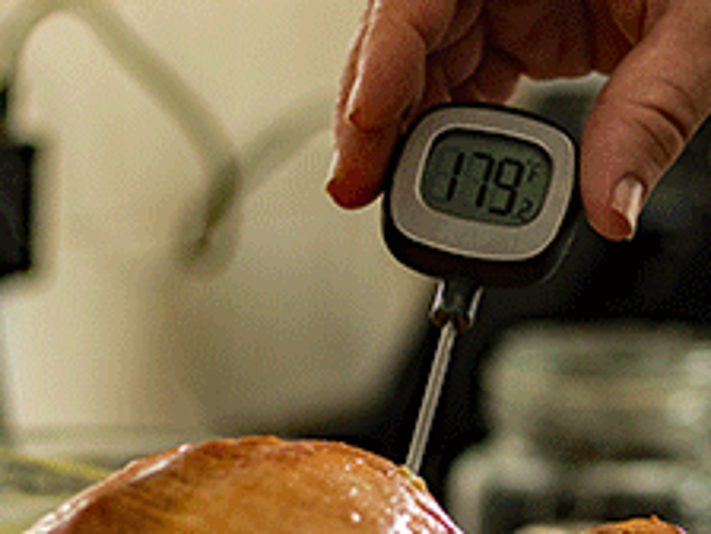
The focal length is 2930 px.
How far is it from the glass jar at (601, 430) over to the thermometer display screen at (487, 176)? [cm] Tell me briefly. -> 49.3 centimetres
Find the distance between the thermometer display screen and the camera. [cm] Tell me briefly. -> Roughly 65.2 centimetres from the viewpoint.
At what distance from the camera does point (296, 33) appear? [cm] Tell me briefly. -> It's 138.3 centimetres away.
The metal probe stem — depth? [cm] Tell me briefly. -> Looks like 64.7 centimetres.
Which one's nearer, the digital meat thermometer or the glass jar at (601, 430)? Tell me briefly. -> The digital meat thermometer is closer to the camera.
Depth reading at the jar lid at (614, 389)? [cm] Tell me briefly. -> It's 112.9 centimetres away.
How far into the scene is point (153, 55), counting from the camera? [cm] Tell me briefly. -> Maybe 124.8 centimetres.
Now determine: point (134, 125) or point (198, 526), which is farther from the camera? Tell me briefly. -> That would be point (134, 125).
